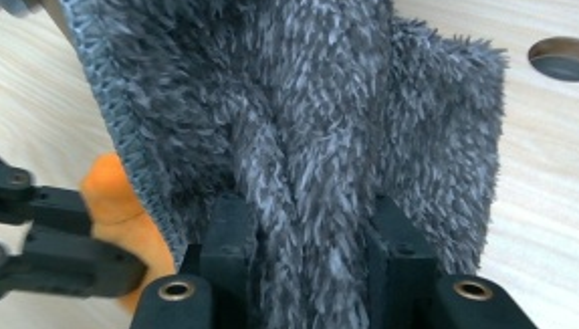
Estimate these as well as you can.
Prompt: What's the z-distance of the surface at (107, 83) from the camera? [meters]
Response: 0.082 metres

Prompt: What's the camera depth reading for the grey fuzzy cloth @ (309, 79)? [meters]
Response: 0.090 metres

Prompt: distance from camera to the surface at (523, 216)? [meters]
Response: 0.249 metres

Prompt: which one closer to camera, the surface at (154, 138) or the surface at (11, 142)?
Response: The surface at (154, 138)

